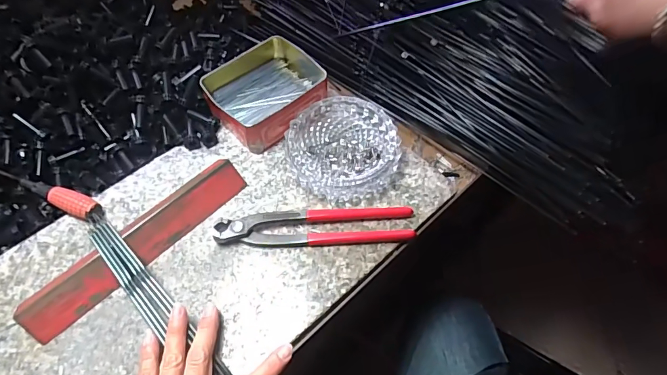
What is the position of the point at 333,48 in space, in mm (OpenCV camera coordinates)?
(0, -178, 527)

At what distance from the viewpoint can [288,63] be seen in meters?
0.534

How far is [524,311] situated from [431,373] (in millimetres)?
743

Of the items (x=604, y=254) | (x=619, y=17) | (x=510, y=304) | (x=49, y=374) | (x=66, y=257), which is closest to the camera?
(x=619, y=17)

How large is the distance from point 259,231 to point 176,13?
38.7 centimetres

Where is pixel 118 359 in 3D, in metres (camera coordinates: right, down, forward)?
(-0.187, 0.150, 0.360)

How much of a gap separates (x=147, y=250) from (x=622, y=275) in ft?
3.603

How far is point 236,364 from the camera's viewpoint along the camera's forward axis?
35.7 centimetres

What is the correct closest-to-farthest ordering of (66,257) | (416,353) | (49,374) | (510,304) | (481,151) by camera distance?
(49,374) → (66,257) → (481,151) → (416,353) → (510,304)

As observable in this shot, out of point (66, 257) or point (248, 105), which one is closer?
point (66, 257)

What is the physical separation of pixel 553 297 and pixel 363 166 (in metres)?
0.935

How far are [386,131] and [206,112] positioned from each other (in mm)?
212

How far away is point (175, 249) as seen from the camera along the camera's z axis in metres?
0.412

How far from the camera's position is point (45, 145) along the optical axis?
0.453 meters

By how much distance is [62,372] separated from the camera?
13.96 inches

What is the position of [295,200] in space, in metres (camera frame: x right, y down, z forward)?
(-0.041, 0.014, 0.440)

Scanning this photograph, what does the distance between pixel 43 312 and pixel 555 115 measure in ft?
1.783

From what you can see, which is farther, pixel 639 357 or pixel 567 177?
pixel 639 357

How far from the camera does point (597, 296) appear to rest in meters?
1.063

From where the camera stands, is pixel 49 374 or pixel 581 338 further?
pixel 581 338

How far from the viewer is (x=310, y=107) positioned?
1.554ft

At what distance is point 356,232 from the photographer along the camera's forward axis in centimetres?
41.7

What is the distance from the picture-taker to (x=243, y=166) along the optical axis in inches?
18.19
